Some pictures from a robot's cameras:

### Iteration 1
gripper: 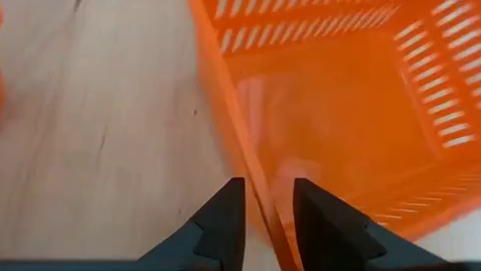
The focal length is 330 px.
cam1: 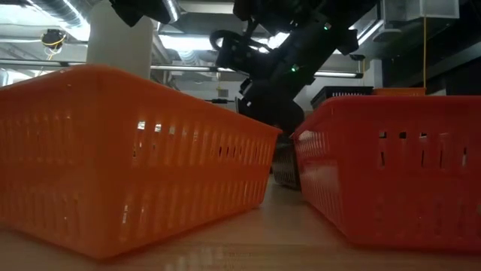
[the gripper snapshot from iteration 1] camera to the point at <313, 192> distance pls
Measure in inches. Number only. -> 4

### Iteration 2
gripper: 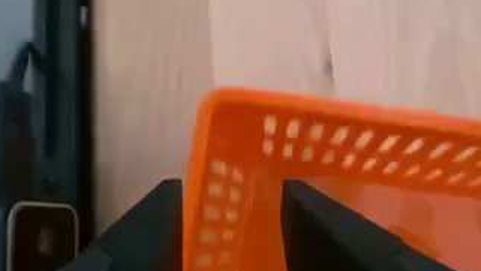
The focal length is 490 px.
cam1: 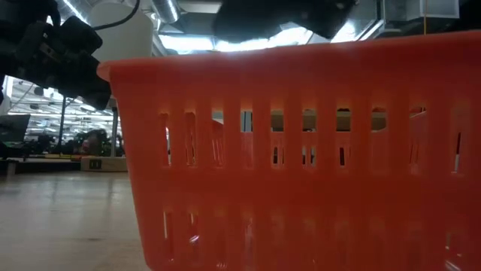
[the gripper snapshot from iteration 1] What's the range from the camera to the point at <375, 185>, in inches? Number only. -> 7
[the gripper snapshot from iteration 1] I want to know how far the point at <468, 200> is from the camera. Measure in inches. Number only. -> 5
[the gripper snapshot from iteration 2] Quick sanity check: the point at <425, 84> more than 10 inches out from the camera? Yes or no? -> No
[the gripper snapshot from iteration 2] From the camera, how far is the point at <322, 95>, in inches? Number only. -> 8
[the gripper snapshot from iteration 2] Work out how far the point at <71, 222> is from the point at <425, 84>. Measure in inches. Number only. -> 6
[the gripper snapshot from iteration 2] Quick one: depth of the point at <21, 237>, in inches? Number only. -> 6
